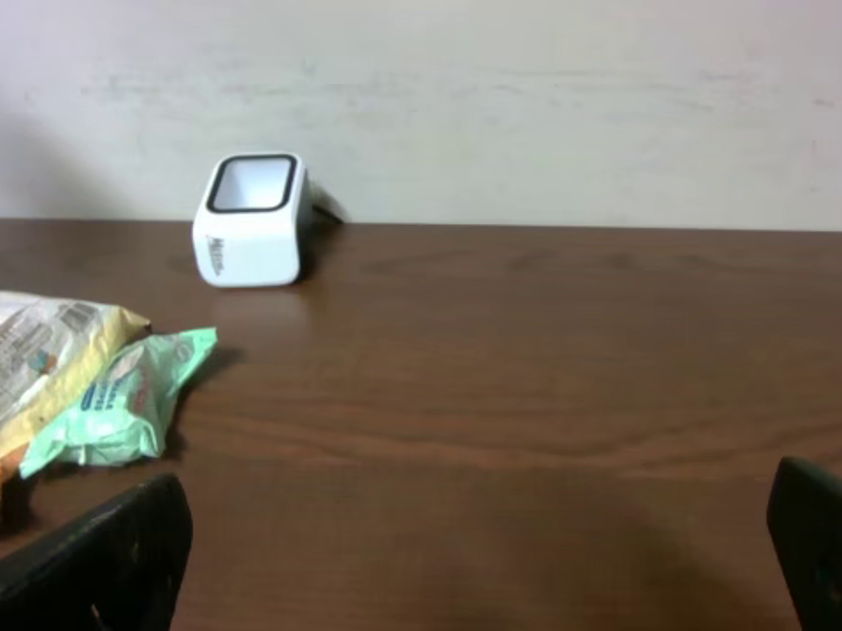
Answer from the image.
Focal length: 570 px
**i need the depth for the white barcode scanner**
About 18.5 in from the camera.

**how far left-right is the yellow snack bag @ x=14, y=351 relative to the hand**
10.6 in left or so.

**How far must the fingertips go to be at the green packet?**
Looks like 11.3 in.

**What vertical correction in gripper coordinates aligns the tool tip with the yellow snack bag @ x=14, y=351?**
Move 3.4 in down.

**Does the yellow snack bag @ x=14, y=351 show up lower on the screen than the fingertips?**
No.

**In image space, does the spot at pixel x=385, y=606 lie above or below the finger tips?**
The spot at pixel x=385, y=606 appears below the finger tips in the image.

